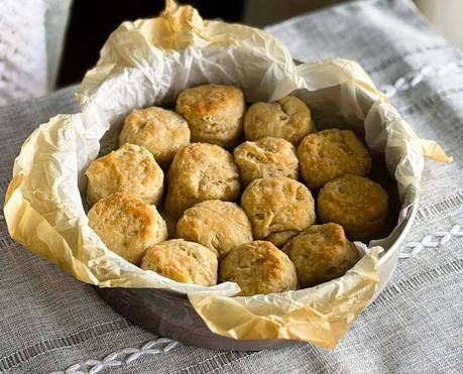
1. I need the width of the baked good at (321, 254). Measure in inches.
1.7 in.
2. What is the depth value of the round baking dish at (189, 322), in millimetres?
781 mm.
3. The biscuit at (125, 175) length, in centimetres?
5.6 cm.
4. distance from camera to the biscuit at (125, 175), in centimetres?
85.4 cm.
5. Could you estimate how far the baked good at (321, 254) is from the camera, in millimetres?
805 mm.
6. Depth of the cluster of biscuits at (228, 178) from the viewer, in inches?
34.7 in.
